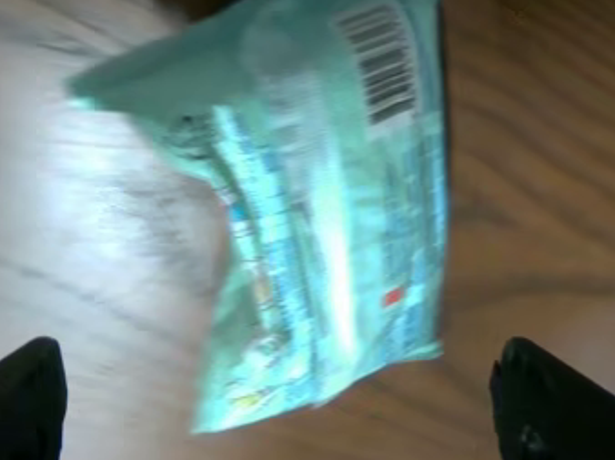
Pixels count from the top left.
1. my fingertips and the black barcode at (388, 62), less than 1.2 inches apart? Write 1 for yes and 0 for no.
0
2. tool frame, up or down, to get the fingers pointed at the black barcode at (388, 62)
Up.
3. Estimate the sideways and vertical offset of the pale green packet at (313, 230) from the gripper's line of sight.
Right: 0.3 inches, up: 0.4 inches.
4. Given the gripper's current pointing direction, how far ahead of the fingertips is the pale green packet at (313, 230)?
Roughly 1.0 inches.
